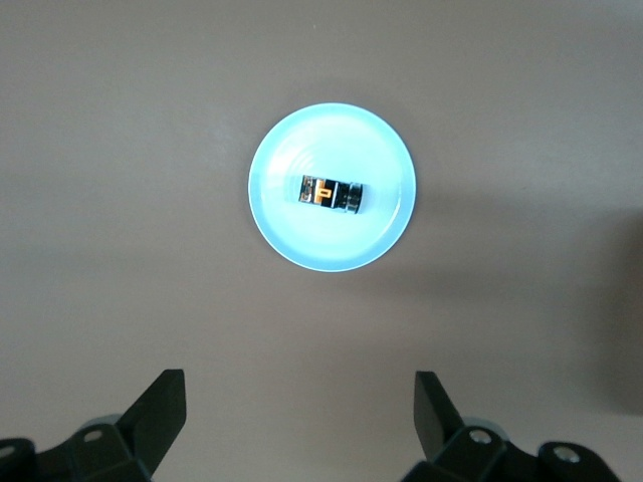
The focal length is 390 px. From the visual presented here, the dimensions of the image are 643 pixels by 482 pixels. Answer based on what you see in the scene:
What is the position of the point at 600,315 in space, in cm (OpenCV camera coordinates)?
(33.0, 8.4, 46.2)

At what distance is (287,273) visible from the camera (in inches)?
18.53

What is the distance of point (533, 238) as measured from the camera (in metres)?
0.450

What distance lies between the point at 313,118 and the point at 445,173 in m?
0.161

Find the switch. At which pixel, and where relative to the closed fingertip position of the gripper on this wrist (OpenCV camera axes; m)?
(333, 192), offset (0.019, -0.119, 0.250)

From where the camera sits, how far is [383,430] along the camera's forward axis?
1.640 ft

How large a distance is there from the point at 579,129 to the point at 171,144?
46.1 centimetres

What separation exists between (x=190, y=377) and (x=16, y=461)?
43.4 cm

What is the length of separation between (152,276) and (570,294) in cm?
50.5

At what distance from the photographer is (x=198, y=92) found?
1.442 ft

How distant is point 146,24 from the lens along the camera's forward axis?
430 millimetres

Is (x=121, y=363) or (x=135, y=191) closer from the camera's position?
(x=135, y=191)

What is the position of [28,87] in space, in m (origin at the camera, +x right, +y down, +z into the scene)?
(-0.342, -0.182, 0.447)

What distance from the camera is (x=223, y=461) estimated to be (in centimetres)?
51.8

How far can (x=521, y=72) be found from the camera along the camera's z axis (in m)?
0.420

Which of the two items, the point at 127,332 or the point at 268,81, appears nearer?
the point at 268,81

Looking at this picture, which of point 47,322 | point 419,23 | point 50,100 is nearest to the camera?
point 419,23

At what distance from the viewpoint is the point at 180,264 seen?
474 millimetres
